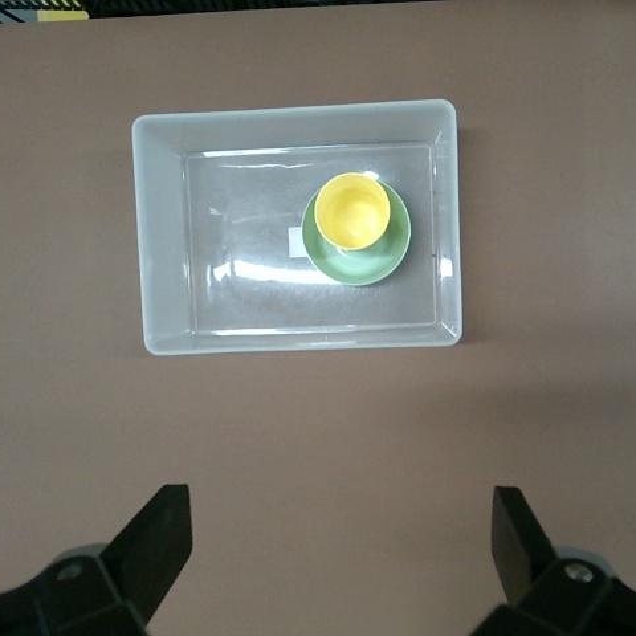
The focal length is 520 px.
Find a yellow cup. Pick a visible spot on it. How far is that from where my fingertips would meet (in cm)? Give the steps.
Where the fingertips would meet: pixel (341, 517), depth ~ 16.4 cm
Yellow cup: pixel (353, 204), depth ~ 50.3 cm
Ahead = object depth - fingertip depth = 50.3 - 16.4 = 33.9 cm
Right of the fingertips ~ -1.0 cm
Down from the fingertips ~ -17.9 cm
Distance = sqrt(ahead**2 + right**2 + down**2) = sqrt(33.9**2 + (-1.0)**2 + (-17.9)**2) = 38.3 cm
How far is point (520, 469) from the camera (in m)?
0.608
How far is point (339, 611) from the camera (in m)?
0.619
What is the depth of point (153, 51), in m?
0.604
